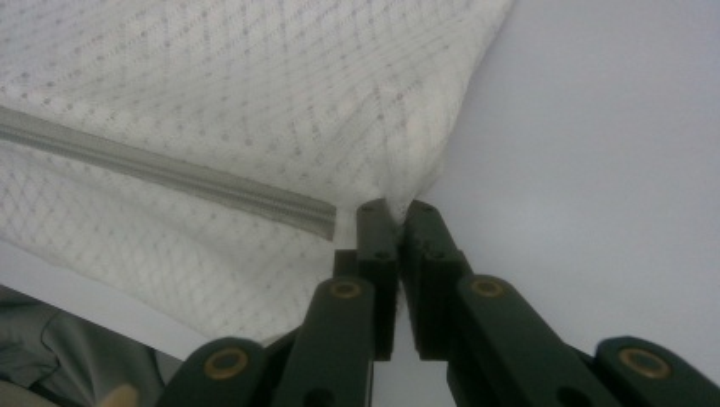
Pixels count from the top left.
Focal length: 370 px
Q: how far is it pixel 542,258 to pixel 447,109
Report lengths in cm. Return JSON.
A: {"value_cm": 9.0}
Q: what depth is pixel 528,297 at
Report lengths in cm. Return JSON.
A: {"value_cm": 16.2}
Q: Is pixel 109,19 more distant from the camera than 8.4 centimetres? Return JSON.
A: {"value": true}
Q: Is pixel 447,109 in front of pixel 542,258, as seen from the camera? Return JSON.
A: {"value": true}
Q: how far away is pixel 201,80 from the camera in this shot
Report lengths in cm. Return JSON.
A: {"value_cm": 14.6}
